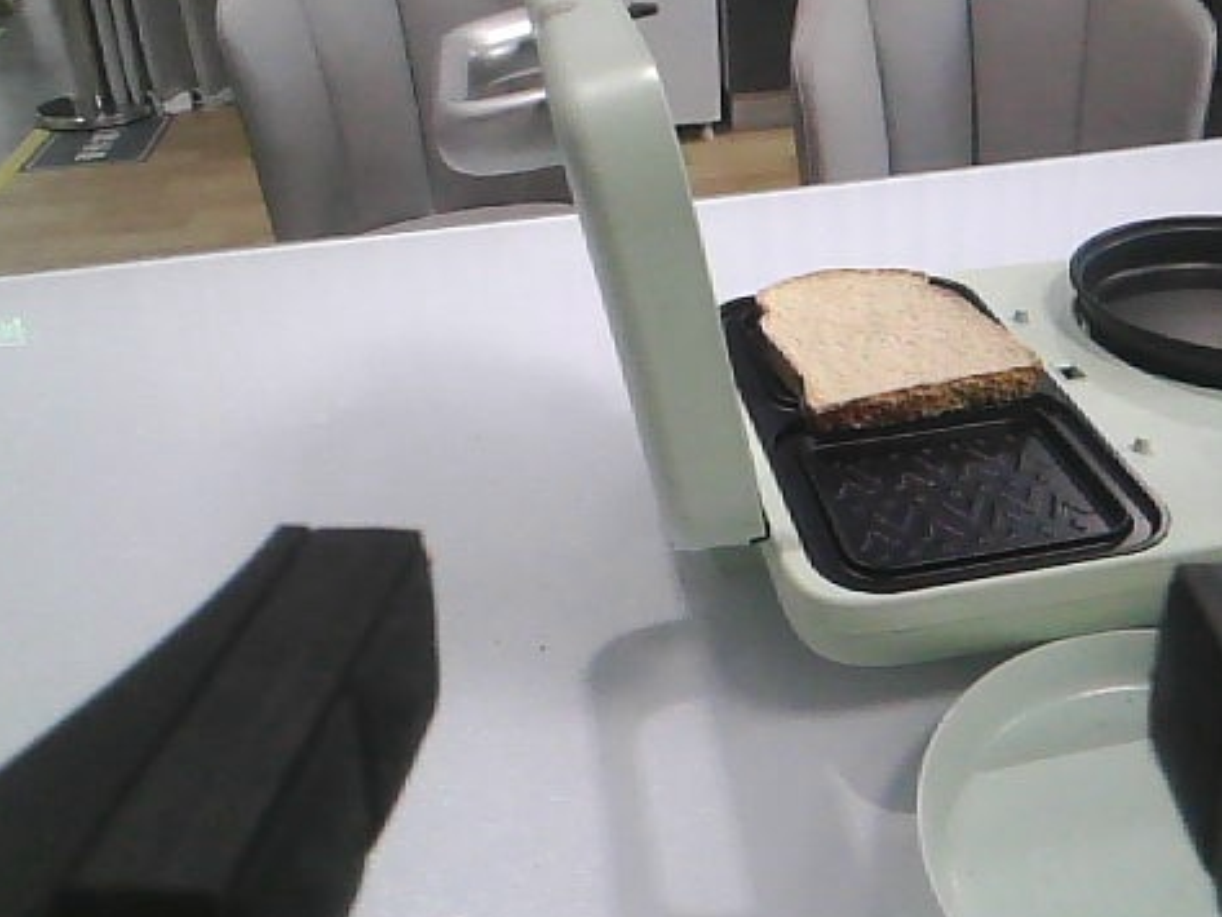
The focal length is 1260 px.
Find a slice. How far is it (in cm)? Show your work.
Location: (877, 347)
Edge pixels: (776, 359), (998, 325)
Apparent span = √((998 − 776)² + (359 − 325)²) = 225 px
Physical span ≈ 10.5 cm
Depth = focal length × physical span / apparent span = 1260 × 10.5 / 225 = 58.8 cm
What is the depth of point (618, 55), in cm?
36.2
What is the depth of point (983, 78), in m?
1.47
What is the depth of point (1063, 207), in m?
0.92
